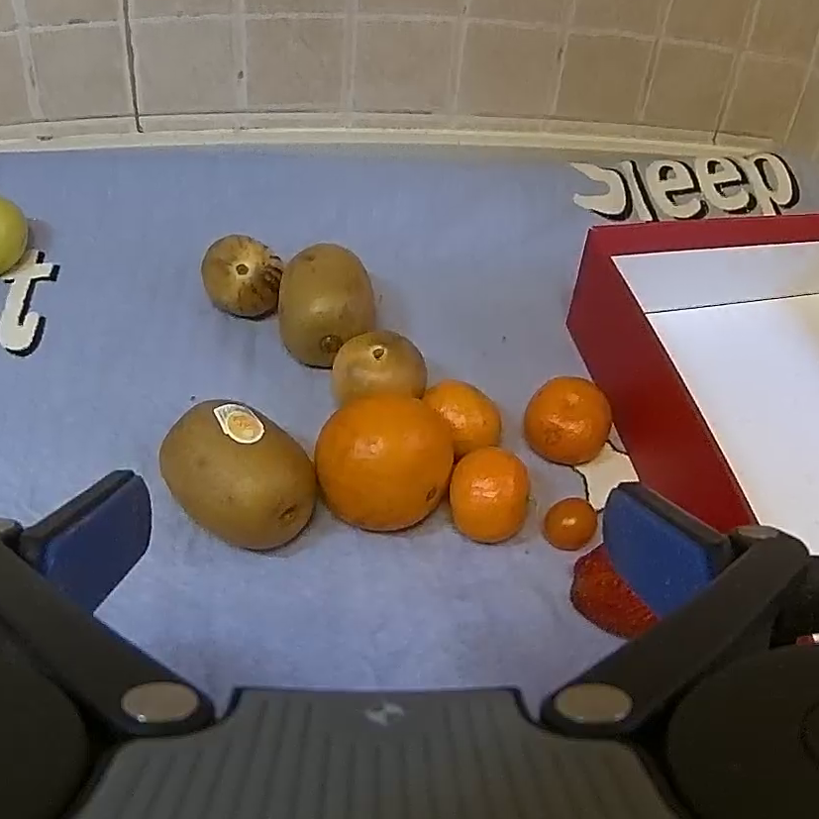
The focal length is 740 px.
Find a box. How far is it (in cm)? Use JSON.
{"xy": [786, 373], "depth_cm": 38.2}
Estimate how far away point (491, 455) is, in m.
0.296
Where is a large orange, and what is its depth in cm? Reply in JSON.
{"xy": [385, 454], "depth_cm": 28.0}
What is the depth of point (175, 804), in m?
0.043
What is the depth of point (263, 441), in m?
0.276
